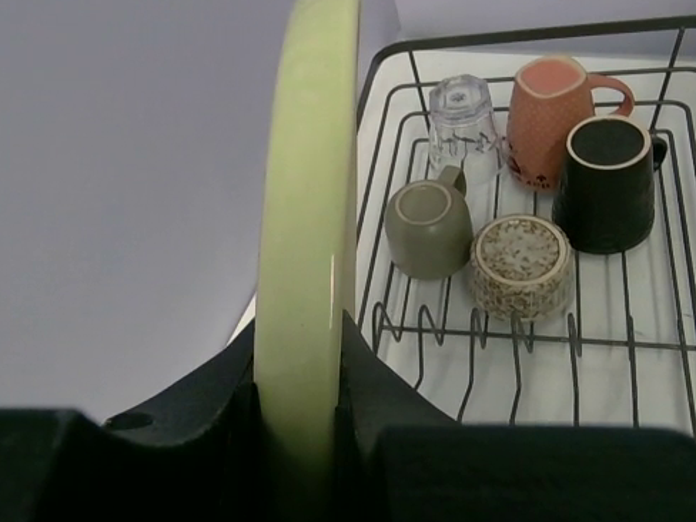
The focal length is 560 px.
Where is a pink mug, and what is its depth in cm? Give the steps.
Location: (552, 89)
Endpoints: (508, 158), (591, 74)
Size in the image = √((591 - 508)² + (158 - 74)²) = 118 px
Physical size ≈ 8.4 cm
Distance = focal length × physical size / size in the image = 560 × 8.4 / 118 = 39.9 cm
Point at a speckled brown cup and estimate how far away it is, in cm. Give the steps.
Location: (521, 277)
Endpoints: (519, 318), (524, 215)
Size in the image = √((524 - 519)² + (318 - 215)²) = 103 px
Physical size ≈ 7.1 cm
Distance = focal length × physical size / size in the image = 560 × 7.1 / 103 = 38.6 cm
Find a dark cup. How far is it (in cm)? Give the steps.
Location: (604, 207)
Endpoints: (595, 252), (622, 117)
Size in the image = √((622 - 595)² + (252 - 117)²) = 138 px
Physical size ≈ 9.4 cm
Distance = focal length × physical size / size in the image = 560 × 9.4 / 138 = 38.1 cm
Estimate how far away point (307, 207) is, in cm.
9.3
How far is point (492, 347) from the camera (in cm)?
40.1
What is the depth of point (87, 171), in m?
0.32
